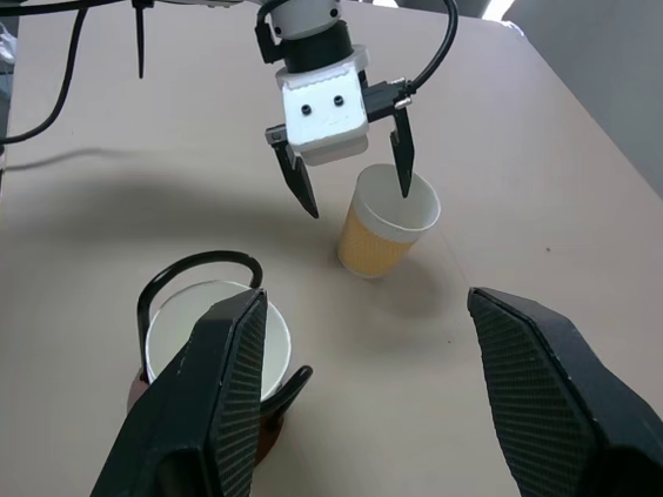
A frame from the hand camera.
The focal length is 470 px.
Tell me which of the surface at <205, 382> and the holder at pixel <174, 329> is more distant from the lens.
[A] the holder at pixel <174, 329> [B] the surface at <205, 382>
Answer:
[A]
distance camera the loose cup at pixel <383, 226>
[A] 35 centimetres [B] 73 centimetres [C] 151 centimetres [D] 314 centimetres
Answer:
[A]
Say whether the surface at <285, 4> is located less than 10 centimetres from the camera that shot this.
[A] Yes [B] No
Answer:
[B]
